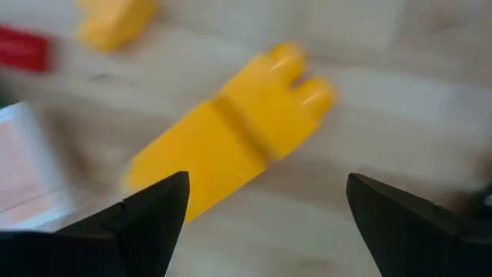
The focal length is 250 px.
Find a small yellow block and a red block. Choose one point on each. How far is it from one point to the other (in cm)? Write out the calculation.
Small yellow block: pixel (117, 19), depth ~ 16.9 cm
Red block: pixel (24, 46), depth ~ 19.1 cm
Offset in the image plane ~ 8.3 cm
Depth offset = 19.1 - 16.9 = 2.2 cm
Distance = sqrt(offset in the image plane**2 + depth offset**2) = sqrt(8.3**2 + 2.2**2) = 8.6 cm
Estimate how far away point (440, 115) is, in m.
0.184
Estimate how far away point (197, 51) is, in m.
0.197
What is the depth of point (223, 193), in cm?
18.1
